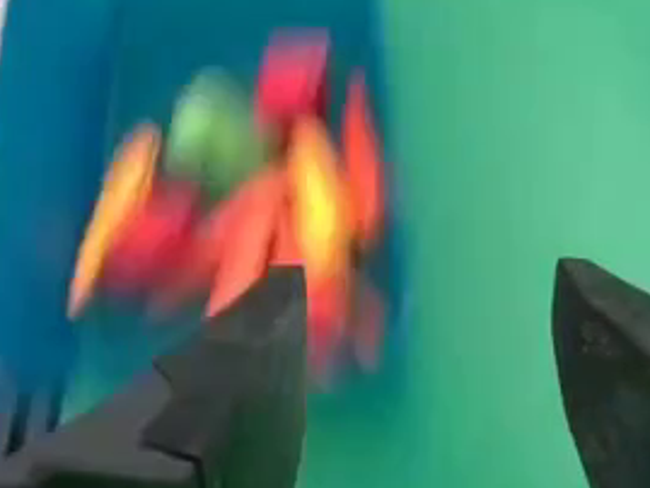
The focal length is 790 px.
distance from the surface at <552, 56> to the surface at <10, 148> - 19.7 centimetres.
the surface at <230, 192> camera distance - 27.3 centimetres.
the surface at <230, 76> distance from viewpoint - 31.3 centimetres.
